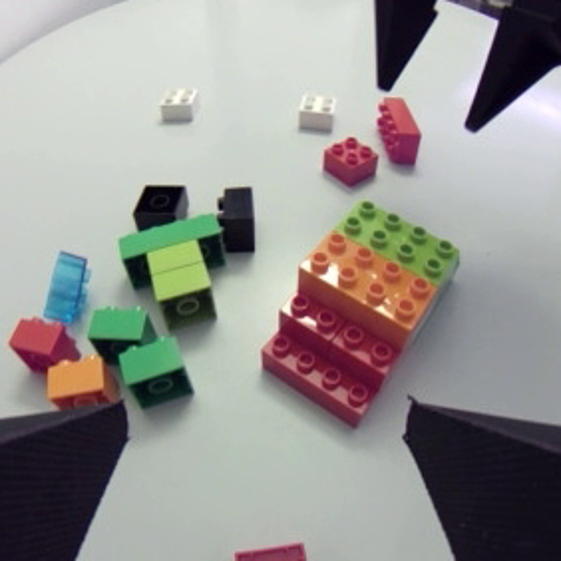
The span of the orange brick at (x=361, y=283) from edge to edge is 0.035 metres.
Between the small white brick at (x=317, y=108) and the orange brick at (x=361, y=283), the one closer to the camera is the orange brick.
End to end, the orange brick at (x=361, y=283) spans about 0.062 metres.
